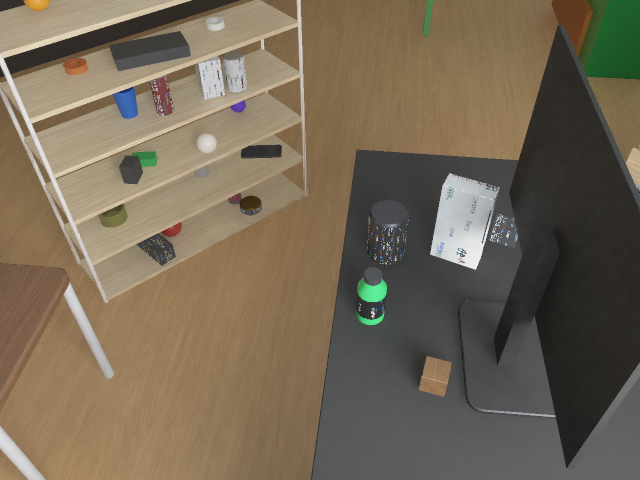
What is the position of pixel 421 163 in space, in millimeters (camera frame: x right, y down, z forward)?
(236, -178, 1340)

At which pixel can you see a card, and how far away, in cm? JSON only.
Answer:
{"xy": [504, 231], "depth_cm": 117.7}

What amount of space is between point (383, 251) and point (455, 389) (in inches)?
11.32

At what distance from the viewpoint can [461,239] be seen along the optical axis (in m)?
1.071

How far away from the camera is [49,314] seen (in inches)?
53.73

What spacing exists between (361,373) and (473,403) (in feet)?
0.596

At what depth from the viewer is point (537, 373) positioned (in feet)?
3.058

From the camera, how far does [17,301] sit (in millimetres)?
1378

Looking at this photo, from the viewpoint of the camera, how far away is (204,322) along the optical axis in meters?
1.898

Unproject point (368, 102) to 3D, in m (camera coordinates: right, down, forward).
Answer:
(0.238, -0.676, 2.831)

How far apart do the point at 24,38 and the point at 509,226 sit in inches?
47.30

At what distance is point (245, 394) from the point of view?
67.30 inches

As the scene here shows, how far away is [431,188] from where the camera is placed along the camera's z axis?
50.26 inches

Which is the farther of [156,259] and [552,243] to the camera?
[156,259]

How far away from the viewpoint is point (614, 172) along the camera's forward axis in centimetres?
60.2

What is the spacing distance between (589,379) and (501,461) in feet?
0.883

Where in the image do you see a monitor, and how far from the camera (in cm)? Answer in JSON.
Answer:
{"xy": [563, 272], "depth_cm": 73.6}

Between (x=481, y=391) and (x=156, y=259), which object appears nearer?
(x=481, y=391)

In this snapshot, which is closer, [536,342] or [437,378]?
[437,378]
